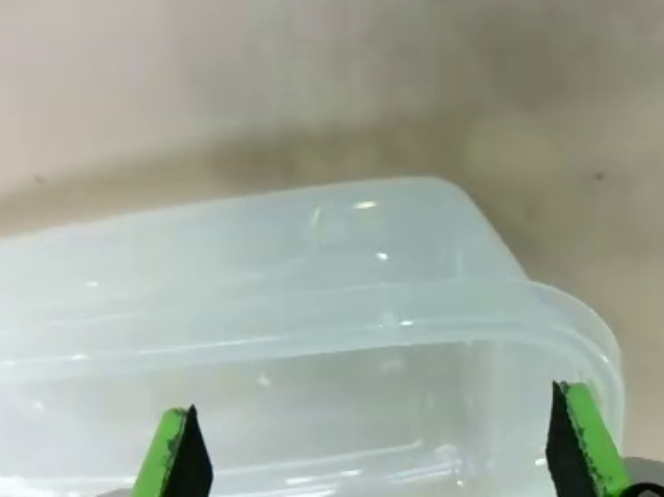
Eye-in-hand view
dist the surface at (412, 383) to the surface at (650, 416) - 12.4cm
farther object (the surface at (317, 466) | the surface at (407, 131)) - the surface at (317, 466)
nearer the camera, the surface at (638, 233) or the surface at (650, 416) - the surface at (638, 233)
